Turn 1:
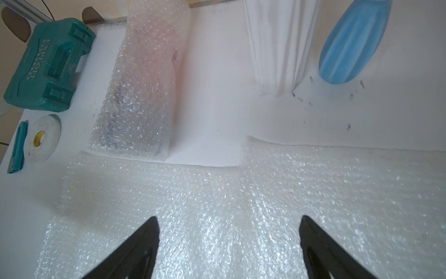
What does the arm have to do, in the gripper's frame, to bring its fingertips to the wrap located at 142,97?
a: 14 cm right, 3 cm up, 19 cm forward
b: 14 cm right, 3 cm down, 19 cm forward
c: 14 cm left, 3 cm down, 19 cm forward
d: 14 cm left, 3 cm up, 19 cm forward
d
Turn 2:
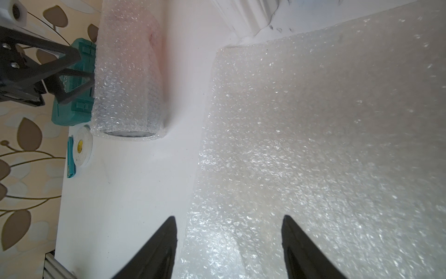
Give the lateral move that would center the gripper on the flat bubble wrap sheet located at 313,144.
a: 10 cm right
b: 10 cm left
a
